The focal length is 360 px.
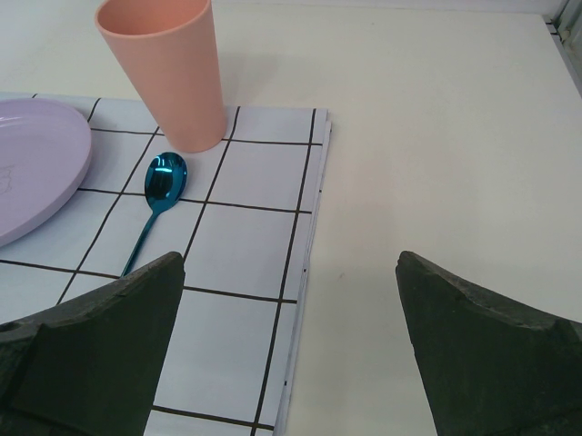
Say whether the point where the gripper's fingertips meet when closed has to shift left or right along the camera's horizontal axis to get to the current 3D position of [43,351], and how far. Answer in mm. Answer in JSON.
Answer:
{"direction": "left", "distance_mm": 44}

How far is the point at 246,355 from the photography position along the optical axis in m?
0.240

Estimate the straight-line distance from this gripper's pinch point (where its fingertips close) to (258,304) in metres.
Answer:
0.124

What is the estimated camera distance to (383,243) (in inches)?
11.39

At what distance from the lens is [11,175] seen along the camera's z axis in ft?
1.125

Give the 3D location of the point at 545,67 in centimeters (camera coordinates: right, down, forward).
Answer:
(30.7, -18.4, 42.9)

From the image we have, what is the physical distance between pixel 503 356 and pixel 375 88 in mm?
386

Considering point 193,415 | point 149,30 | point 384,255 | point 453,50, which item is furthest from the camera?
point 453,50

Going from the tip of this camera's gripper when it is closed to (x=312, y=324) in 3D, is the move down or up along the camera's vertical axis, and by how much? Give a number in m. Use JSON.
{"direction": "down", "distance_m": 0.059}

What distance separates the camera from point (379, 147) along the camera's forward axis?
0.355 metres

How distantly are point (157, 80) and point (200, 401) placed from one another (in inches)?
9.27

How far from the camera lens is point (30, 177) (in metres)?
0.340

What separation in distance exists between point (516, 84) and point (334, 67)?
21.5 centimetres

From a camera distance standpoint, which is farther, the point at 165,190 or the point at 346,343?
the point at 165,190

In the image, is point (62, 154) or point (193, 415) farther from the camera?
point (62, 154)

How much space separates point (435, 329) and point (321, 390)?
14.2cm

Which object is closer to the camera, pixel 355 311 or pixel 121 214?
pixel 355 311

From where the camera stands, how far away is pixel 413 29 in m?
0.492

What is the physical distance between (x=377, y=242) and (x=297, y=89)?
0.221m

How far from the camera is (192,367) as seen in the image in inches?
9.32

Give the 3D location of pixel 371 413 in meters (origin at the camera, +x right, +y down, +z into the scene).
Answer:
(0.048, 0.121, 0.218)

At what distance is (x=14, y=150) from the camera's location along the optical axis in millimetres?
363

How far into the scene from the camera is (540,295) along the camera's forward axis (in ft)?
0.848

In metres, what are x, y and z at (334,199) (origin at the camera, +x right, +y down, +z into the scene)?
(0.036, -0.017, 0.318)

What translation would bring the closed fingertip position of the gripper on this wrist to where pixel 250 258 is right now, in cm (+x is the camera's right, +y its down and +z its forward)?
(-3.3, 1.6, 13.5)

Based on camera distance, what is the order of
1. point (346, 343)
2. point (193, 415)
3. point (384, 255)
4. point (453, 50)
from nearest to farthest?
point (193, 415) < point (346, 343) < point (384, 255) < point (453, 50)

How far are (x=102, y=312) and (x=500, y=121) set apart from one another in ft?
1.351
